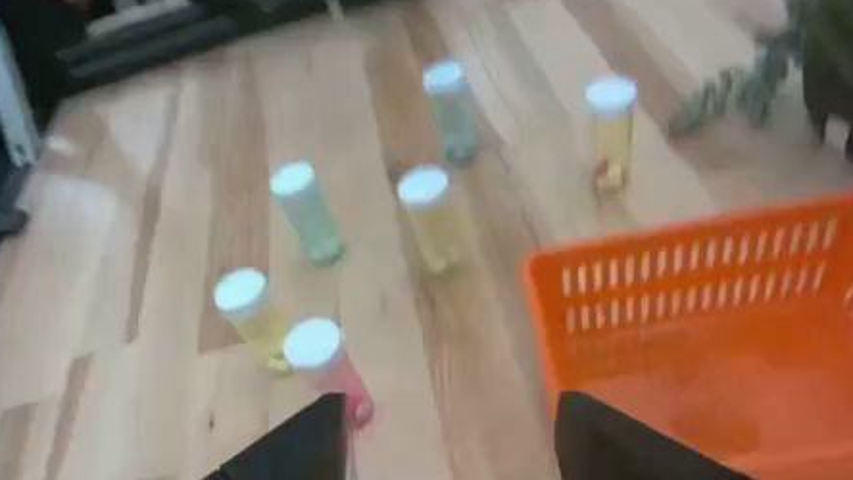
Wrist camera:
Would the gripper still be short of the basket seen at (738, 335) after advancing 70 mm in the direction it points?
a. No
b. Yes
b. Yes
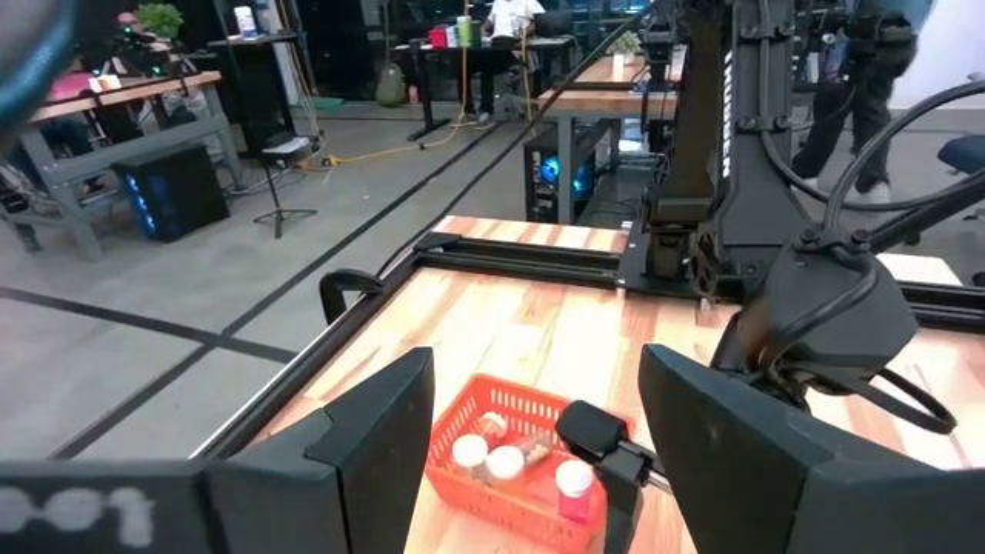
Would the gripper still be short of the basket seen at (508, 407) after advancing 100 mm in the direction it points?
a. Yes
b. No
a. Yes
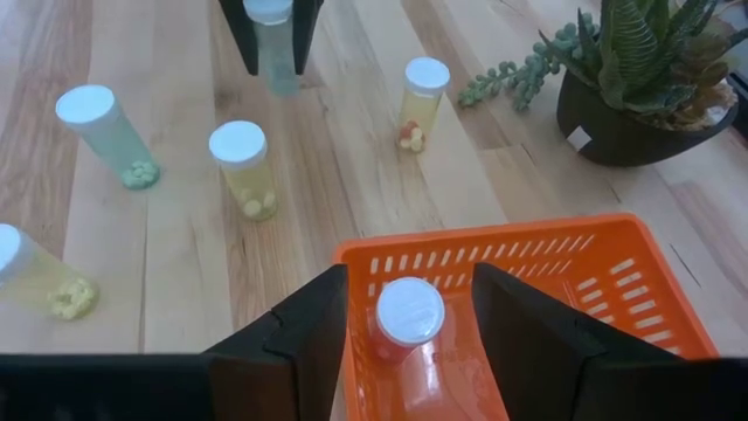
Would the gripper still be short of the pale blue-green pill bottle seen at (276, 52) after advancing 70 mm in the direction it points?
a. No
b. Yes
b. Yes
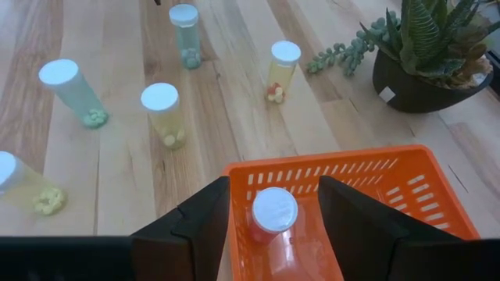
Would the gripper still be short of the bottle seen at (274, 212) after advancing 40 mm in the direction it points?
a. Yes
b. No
b. No
